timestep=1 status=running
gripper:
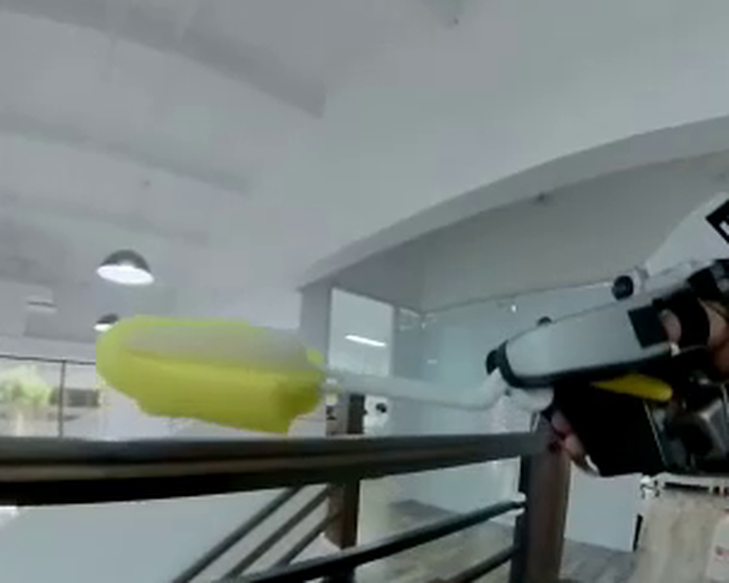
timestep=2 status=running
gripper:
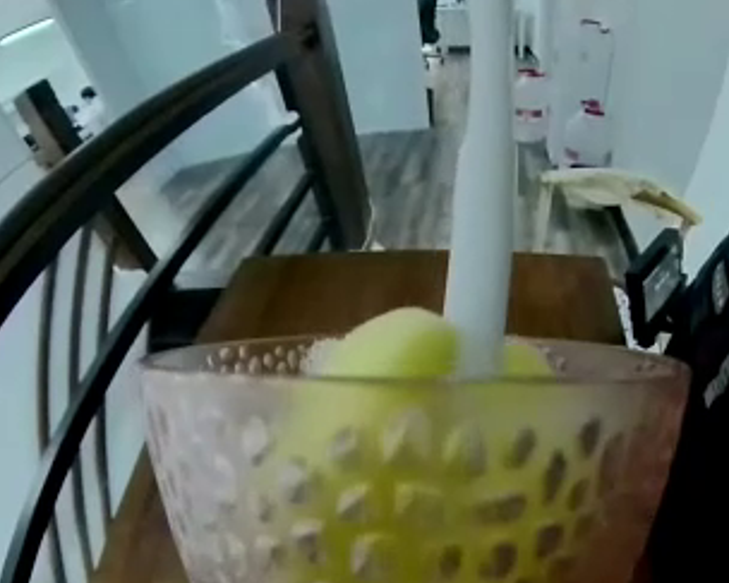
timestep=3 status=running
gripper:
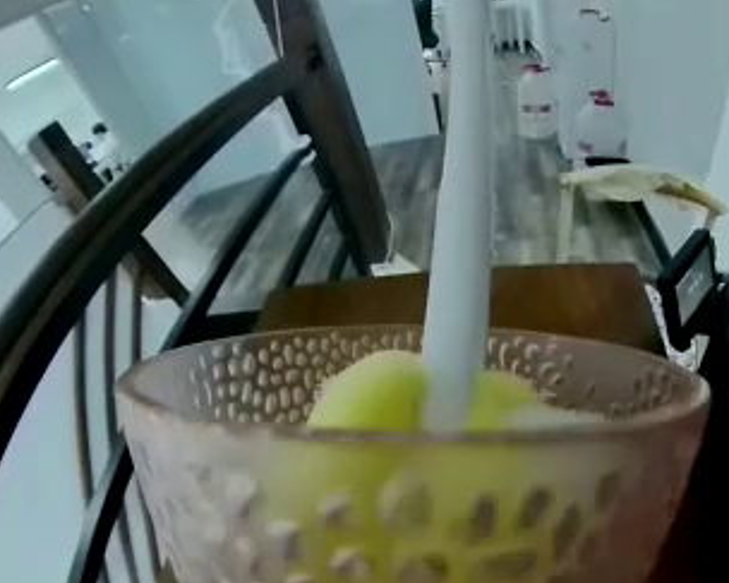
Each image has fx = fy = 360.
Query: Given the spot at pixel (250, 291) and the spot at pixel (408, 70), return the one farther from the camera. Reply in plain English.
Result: The spot at pixel (408, 70) lies farther out.
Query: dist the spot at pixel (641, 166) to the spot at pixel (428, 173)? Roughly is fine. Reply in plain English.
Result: Roughly 2.1 meters in a straight line.
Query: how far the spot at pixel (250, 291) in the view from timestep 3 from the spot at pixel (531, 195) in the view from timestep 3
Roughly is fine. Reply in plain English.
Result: Just about 1.9 meters.
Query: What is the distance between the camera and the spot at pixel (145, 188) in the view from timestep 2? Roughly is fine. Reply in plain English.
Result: I'd estimate 3.6 meters.
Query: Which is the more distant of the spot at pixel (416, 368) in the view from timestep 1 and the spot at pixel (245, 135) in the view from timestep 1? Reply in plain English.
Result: The spot at pixel (416, 368) in the view from timestep 1.
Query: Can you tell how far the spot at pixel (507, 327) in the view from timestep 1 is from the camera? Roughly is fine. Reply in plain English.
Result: Its depth is about 3.7 meters.
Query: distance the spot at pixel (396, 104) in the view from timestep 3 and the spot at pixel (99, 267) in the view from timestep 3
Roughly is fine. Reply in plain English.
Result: The distance is about 3.3 meters.
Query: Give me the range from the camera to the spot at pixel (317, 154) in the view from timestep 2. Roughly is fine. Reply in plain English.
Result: Approximately 1.2 meters.
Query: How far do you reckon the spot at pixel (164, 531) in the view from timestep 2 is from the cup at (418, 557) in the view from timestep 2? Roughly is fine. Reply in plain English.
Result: Looks like 0.4 meters.
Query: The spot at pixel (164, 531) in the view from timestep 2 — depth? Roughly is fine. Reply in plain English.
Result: It's about 0.3 meters away.
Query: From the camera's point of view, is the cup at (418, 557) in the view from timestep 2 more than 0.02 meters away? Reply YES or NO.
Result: YES
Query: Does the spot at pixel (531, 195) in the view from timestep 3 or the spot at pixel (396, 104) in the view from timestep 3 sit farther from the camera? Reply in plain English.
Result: The spot at pixel (396, 104) in the view from timestep 3 is more distant.
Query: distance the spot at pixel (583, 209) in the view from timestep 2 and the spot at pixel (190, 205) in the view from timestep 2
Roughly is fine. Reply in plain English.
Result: 2.9 meters or so.
